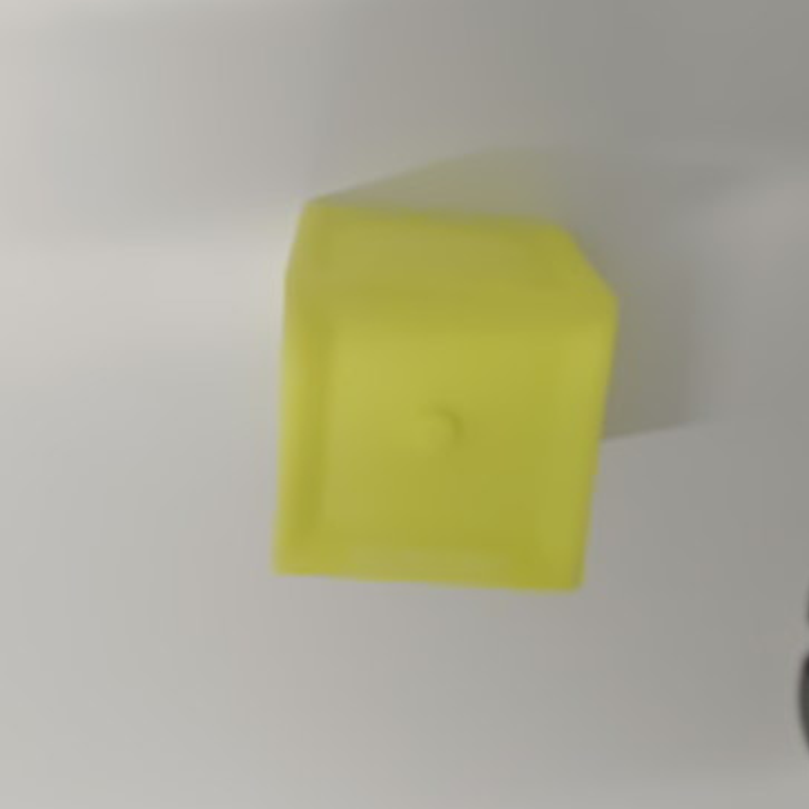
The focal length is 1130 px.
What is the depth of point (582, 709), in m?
0.27
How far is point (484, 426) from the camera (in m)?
0.19
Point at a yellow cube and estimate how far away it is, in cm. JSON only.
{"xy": [449, 353], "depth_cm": 18.6}
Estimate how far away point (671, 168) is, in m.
0.23
